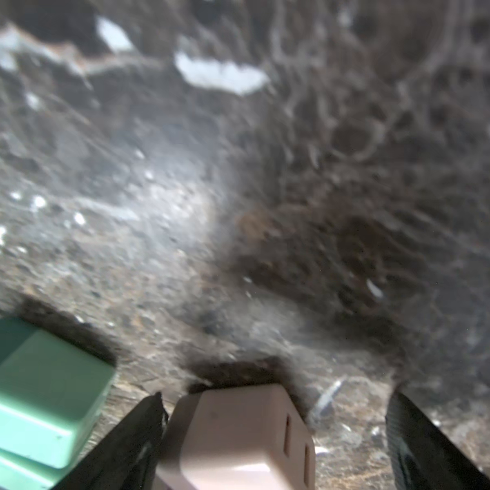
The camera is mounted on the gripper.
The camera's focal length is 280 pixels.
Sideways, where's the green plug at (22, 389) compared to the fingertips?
Roughly 0.080 meters to the left.
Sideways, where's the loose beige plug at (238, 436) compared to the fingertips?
Roughly 0.010 meters to the left.
